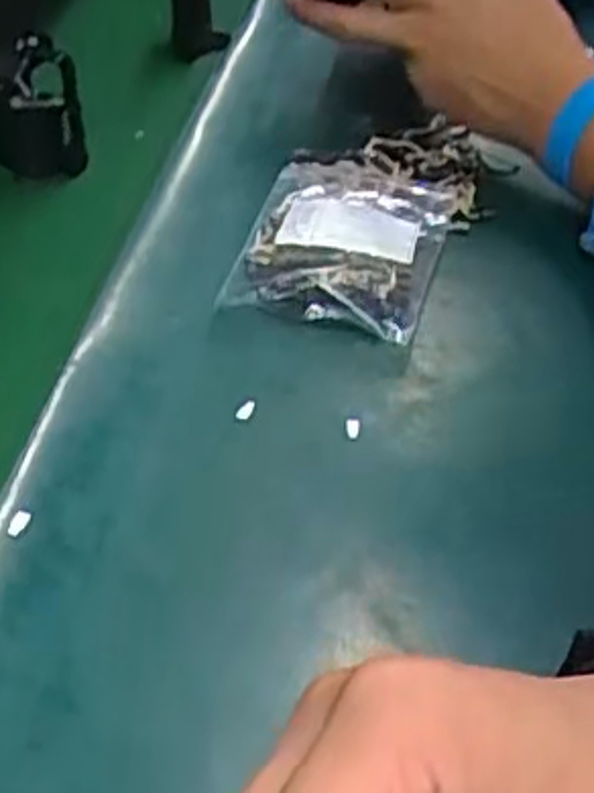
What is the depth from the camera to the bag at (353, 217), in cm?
61.4
